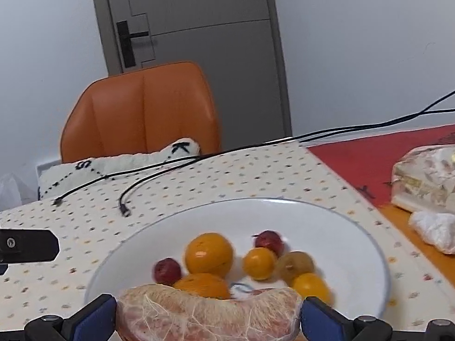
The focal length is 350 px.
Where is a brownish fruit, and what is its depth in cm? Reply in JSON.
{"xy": [291, 265], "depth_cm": 24.1}
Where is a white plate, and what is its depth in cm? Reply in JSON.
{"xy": [350, 261], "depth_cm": 23.2}
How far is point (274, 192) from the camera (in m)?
0.413
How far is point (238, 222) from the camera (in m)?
0.311
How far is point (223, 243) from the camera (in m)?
0.264
